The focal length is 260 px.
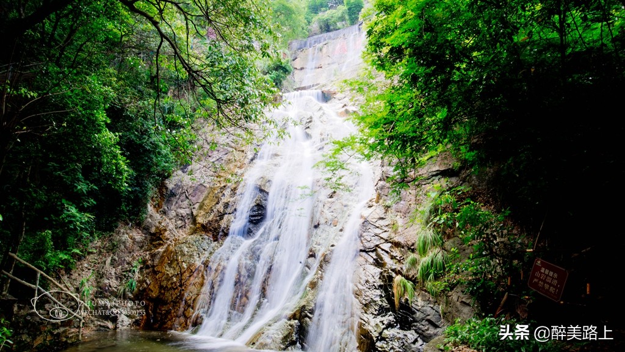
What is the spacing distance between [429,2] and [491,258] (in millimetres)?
4002

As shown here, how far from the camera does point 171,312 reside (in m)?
9.33

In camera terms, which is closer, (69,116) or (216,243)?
(69,116)

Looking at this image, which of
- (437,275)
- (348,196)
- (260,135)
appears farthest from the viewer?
(260,135)

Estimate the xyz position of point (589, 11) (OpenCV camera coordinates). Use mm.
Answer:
(3466, -2051, 3277)

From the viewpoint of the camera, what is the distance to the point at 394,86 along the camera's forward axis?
15.4 feet

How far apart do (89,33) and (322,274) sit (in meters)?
10.1

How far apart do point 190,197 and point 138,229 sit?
2535 mm

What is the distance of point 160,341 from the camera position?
7520mm

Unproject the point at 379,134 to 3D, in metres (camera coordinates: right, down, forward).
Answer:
(1.16, -0.71, 4.50)

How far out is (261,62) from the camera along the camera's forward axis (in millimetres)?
20281

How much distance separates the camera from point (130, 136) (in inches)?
446

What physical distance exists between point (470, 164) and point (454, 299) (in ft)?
8.60

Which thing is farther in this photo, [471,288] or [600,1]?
[471,288]

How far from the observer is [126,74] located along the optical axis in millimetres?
11547

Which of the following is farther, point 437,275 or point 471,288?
point 437,275

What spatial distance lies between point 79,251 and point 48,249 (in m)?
1.22

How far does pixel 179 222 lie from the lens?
487 inches

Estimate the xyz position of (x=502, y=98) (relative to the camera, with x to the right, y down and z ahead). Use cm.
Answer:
(270, -110, 372)

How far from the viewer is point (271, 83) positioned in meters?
5.99

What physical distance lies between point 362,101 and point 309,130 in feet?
12.0

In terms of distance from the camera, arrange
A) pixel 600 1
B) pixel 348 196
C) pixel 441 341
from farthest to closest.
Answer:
pixel 348 196 → pixel 441 341 → pixel 600 1

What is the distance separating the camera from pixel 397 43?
4.02m
